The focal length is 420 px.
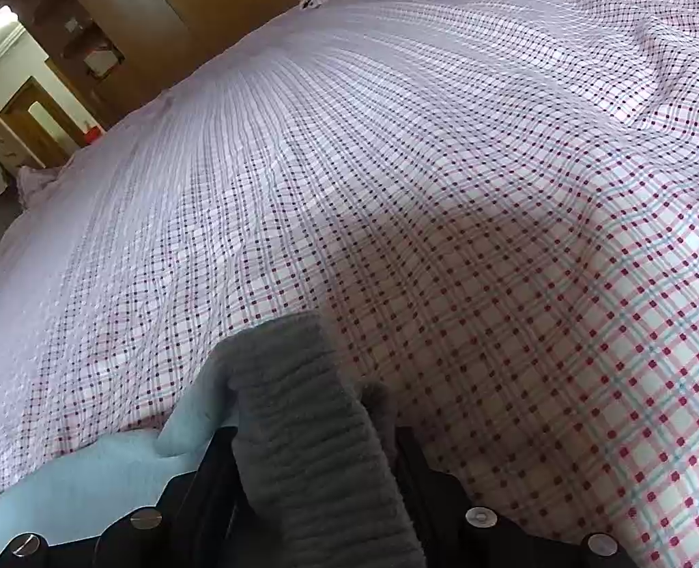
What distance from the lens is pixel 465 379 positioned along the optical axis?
12.2cm

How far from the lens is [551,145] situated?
171 mm

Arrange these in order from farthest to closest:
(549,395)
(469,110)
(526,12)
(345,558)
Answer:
(526,12) > (469,110) > (549,395) > (345,558)

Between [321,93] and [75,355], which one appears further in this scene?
[321,93]

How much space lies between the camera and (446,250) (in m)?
0.158

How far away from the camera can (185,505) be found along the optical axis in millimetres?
73

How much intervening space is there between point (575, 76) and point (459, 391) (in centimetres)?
20.3

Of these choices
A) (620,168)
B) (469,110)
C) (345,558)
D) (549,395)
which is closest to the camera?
(345,558)

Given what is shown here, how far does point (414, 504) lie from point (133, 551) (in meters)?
0.057

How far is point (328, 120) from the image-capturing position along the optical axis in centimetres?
28.3

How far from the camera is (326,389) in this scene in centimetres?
9.5

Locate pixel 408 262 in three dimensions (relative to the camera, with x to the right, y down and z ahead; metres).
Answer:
(0.023, -0.009, 0.163)

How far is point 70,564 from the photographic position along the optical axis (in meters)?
0.055

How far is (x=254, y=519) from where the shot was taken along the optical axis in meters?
0.079

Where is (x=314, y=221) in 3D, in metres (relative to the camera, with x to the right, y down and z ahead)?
(-0.017, -0.031, 0.209)

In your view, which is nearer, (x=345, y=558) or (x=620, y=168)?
(x=345, y=558)

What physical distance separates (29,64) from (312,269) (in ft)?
12.237

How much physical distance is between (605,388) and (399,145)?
0.545 feet

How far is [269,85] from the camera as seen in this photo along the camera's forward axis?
1.405 feet

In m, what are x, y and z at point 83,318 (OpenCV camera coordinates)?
(-0.200, 0.021, 0.272)

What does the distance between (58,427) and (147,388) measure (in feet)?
0.285

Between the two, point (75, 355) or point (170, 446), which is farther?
point (75, 355)

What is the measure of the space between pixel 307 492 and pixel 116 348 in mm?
194
